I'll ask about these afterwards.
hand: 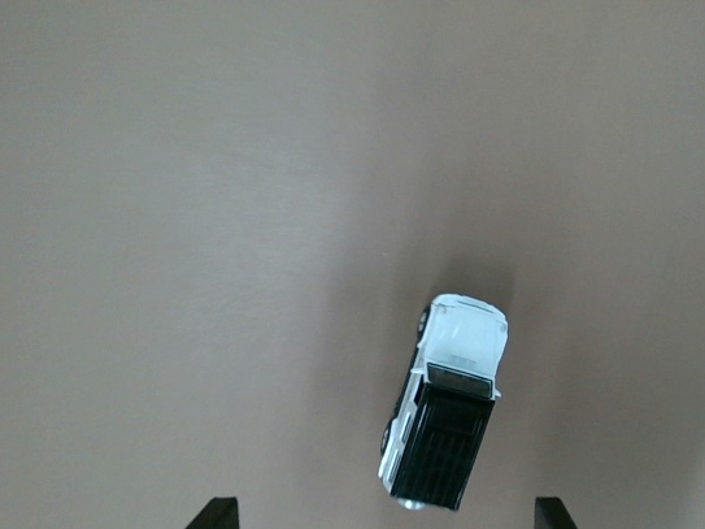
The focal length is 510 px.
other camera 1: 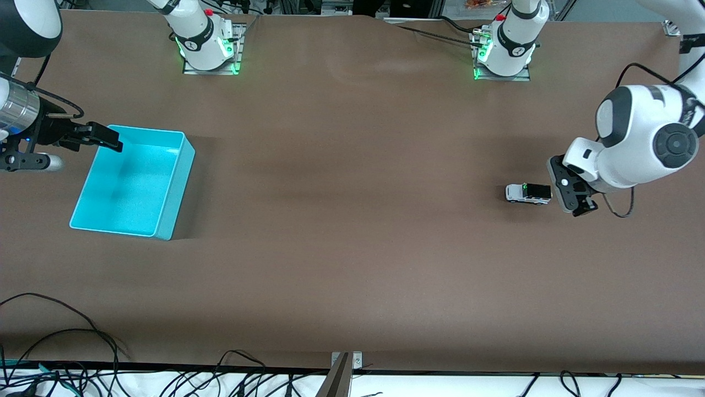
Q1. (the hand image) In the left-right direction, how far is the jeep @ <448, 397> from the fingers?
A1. 2.6 cm right to line up with the jeep @ <448, 397>.

